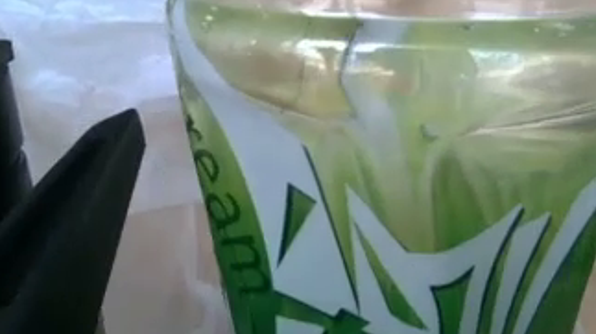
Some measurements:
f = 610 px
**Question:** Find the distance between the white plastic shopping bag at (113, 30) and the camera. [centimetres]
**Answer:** 26.7 cm

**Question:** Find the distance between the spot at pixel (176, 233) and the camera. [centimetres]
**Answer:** 27.9 cm

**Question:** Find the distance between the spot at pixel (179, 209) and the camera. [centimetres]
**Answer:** 28.6 cm

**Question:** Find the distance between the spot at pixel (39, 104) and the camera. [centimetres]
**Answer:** 26.7 cm

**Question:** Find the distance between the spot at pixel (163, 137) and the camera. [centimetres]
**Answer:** 27.9 cm

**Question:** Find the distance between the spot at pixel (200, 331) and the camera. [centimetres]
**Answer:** 25.1 cm

